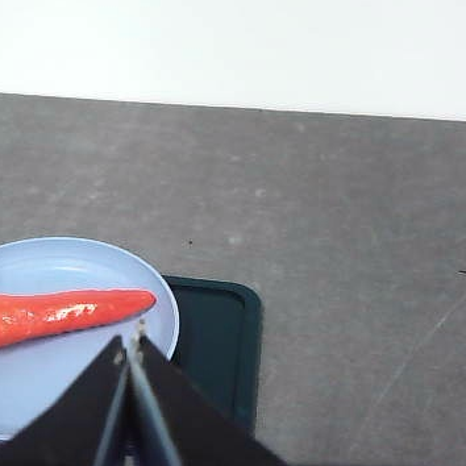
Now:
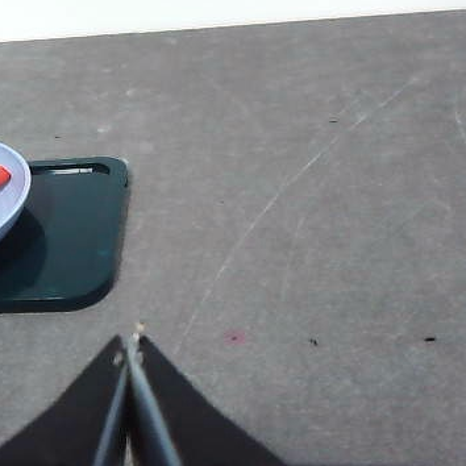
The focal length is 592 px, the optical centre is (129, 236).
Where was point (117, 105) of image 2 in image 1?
[247, 209]
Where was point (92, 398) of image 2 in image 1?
on the gripper
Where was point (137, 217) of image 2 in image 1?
[269, 363]
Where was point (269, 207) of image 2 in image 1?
[397, 376]
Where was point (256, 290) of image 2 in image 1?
out of view
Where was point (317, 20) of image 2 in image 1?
[451, 121]
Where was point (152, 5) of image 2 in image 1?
[284, 86]
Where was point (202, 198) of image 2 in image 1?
[331, 350]
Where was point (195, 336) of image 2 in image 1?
out of view
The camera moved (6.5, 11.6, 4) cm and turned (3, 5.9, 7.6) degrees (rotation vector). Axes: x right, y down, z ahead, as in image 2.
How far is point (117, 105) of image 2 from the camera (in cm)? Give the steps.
Same point in image 1: (247, 209)
Lens distortion: small
With the camera's turn undone = (247, 209) rotated by (-3, -5.9, -7.6) degrees = (182, 229)
Disparity in y = 229 − 105 = 124 px
Pixels from centre = 229 − 236 = -7 px
Depth = (focal length × move down − pixels from centre × move ahead) ÷ disparity = (592 × 11.6 − (-7) × 4) ÷ 124 = (6867.2 − (-28)) ÷ 124 = 6895.2 ÷ 124 = 55.6 cm
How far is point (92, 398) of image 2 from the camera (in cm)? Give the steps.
Same point in image 1: it moves with the camera, so can't triangulate
Estimated depth ≈ 9.8 cm
